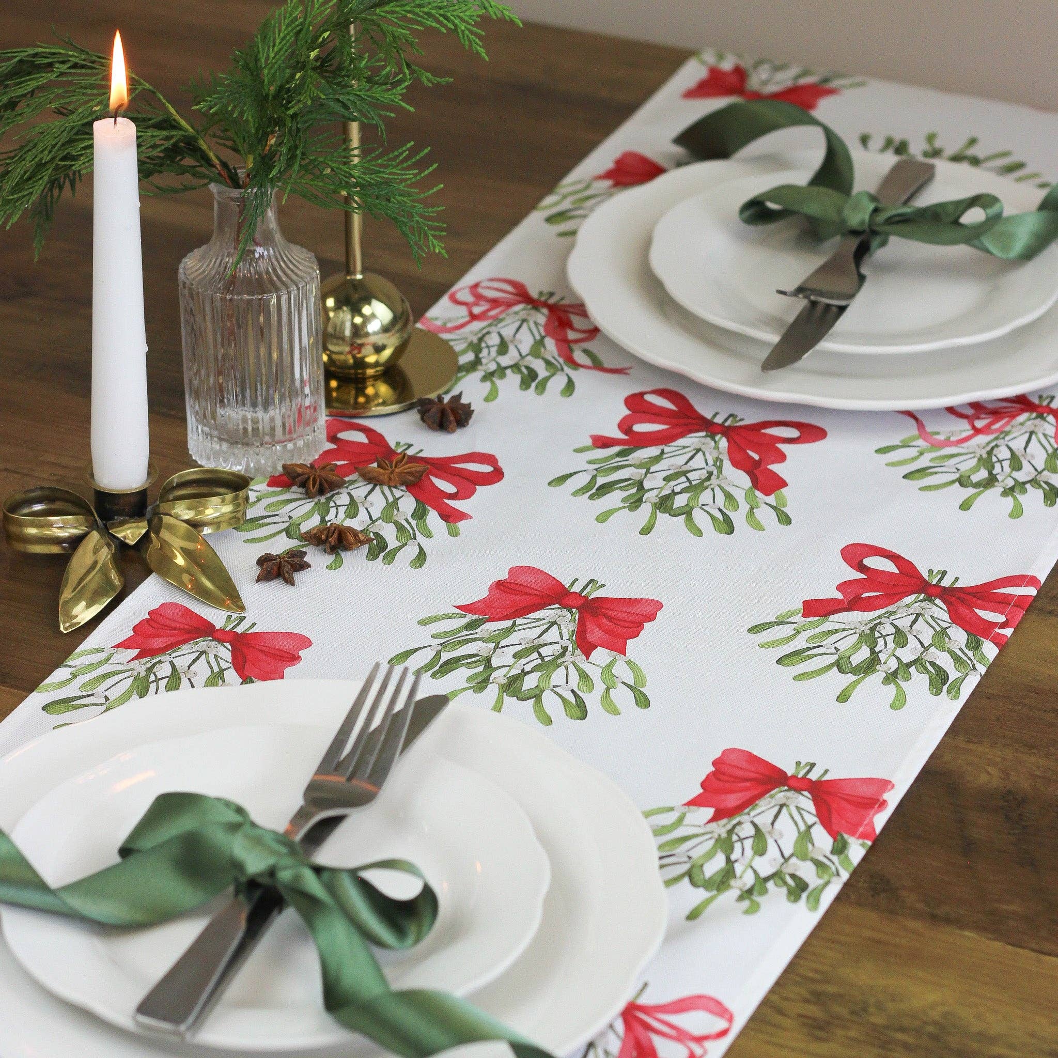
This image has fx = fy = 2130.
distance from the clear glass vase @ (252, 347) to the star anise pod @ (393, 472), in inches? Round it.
Roughly 4 in in a straight line.
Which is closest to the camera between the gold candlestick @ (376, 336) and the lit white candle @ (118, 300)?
It's the lit white candle.
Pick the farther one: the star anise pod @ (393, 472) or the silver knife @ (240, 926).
The star anise pod is farther.
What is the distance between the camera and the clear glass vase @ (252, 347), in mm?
The depth is 1022 mm.
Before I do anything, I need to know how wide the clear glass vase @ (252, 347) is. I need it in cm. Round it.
7 cm
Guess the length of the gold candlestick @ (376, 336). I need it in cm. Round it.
20 cm end to end.
